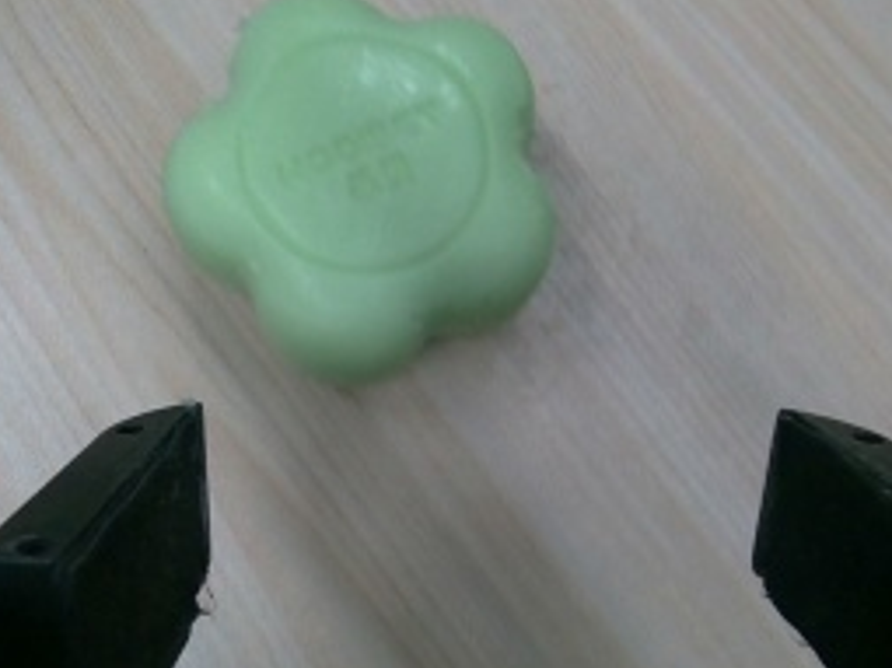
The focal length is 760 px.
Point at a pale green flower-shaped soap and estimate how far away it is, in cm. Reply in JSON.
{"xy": [362, 197], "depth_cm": 11.7}
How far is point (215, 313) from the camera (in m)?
0.150
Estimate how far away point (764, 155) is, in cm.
15.8
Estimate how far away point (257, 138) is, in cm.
11.8
